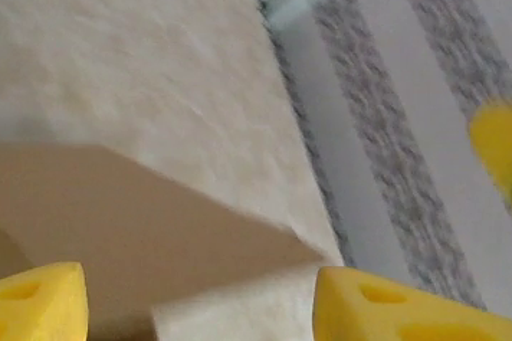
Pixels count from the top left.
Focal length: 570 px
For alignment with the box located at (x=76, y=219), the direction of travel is left.
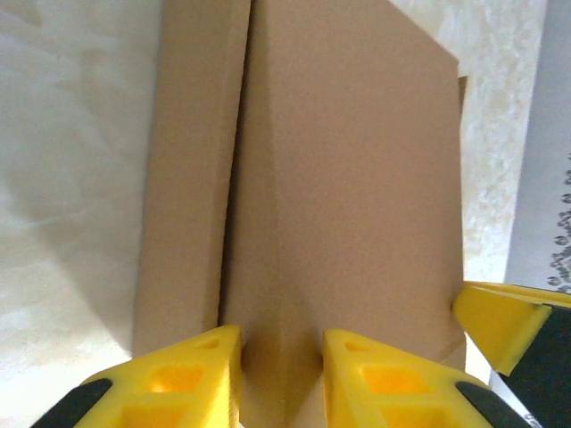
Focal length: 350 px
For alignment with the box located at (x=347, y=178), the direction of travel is right.
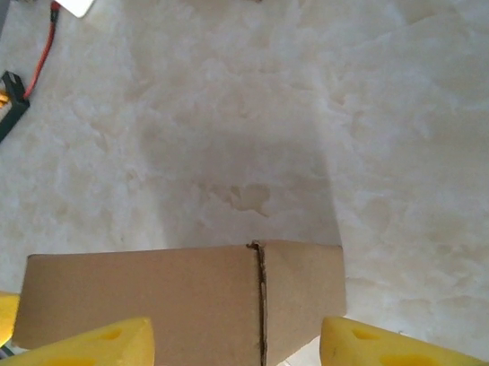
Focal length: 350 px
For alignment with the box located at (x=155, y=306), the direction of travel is left.
